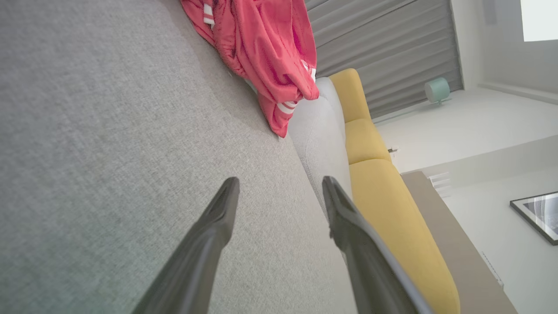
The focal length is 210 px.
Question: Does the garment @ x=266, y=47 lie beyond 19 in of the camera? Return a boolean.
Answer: False

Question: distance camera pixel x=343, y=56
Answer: 130.0 in.

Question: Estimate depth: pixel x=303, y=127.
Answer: 32.7 in.

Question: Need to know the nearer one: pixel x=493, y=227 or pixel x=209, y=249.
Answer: Pixel x=209, y=249.

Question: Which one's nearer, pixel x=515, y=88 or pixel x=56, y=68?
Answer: Pixel x=56, y=68.

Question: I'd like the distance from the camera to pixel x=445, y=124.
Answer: 94.6 in.

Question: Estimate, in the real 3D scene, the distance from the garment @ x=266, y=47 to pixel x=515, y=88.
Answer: 141.5 in.

